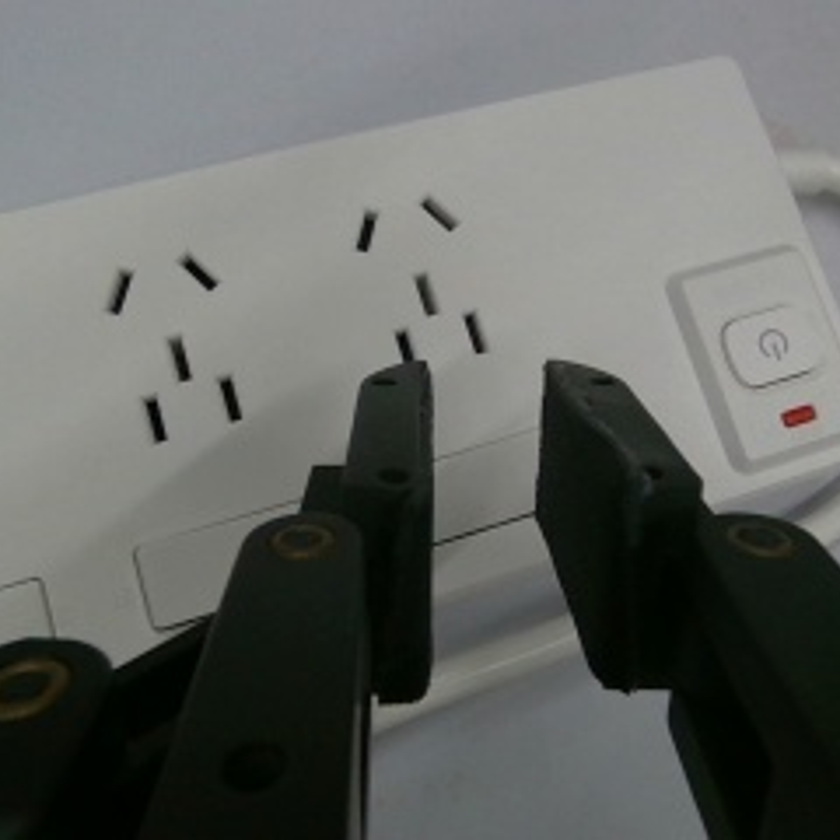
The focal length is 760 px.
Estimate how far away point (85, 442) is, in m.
0.125
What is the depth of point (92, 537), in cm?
12.2
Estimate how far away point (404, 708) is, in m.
0.142
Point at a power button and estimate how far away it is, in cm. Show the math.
Position in the image: (771, 341)
Endpoints: (763, 314), (782, 378)
Span in pixels = sqrt((782 - 763)^2 + (378 - 314)^2) = 67 px
Physical span: about 1.2 cm
Depth = focal length * physical span / span in pixels = 760 * 1.2 / 67 = 13.6 cm
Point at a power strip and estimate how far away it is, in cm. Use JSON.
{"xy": [22, 397], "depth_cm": 12.5}
